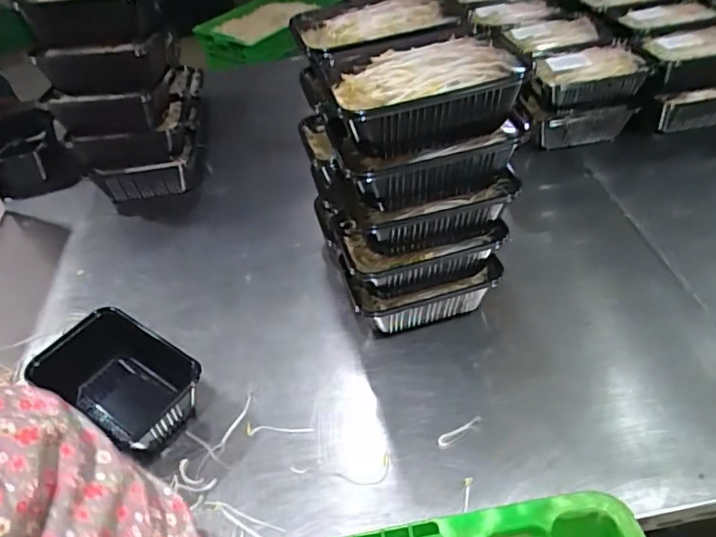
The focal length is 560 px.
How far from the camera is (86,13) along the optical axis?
0.737 m

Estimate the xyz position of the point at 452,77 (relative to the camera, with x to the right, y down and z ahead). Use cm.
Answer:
(8.5, -17.0, 50.1)

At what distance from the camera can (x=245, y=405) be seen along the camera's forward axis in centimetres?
64.0

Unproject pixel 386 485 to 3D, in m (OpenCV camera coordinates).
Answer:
(0.028, 0.213, 0.552)

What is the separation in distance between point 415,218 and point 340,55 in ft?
0.580

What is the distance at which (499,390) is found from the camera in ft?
2.039

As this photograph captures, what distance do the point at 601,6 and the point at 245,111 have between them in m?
0.738

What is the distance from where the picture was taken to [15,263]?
87.1cm

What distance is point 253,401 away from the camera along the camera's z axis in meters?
0.639

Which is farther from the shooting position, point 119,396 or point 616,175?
point 616,175

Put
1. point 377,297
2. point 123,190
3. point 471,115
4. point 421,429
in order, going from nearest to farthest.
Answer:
point 471,115
point 421,429
point 377,297
point 123,190

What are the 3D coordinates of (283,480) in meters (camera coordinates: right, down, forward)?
(-0.075, 0.215, 0.569)

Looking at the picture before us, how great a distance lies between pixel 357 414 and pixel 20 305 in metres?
0.525

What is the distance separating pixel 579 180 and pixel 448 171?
18.41 inches

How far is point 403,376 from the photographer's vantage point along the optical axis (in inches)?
25.33

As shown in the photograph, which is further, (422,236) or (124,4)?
(124,4)

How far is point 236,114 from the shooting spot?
1194mm

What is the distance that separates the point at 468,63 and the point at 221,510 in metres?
0.488

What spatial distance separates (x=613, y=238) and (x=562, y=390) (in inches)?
10.49

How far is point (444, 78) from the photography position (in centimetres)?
49.9

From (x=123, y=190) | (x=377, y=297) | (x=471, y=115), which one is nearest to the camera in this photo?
(x=471, y=115)

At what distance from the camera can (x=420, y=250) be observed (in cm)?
62.2

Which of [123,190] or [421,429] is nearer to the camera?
[421,429]
